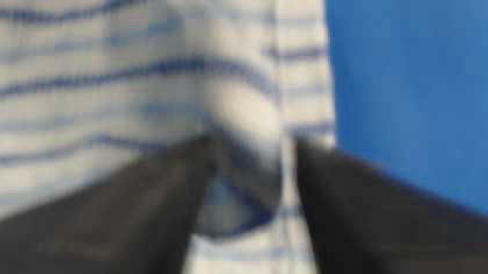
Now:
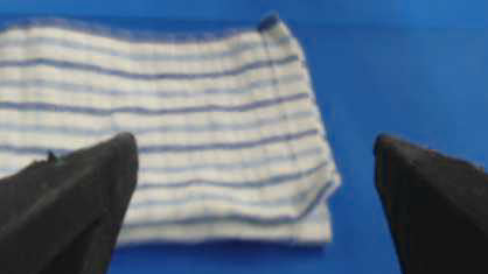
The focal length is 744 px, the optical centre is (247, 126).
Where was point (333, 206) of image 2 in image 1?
hidden
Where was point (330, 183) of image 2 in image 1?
hidden
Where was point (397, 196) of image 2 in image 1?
on the gripper
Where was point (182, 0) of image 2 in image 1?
out of view
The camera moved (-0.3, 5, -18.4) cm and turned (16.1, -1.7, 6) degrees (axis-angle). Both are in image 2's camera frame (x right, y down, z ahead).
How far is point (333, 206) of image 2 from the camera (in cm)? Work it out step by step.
Same point in image 1: hidden, so can't triangulate
Estimated depth ≈ 40.4 cm
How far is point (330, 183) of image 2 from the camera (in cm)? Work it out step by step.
Same point in image 1: hidden, so can't triangulate
Estimated depth ≈ 38.5 cm
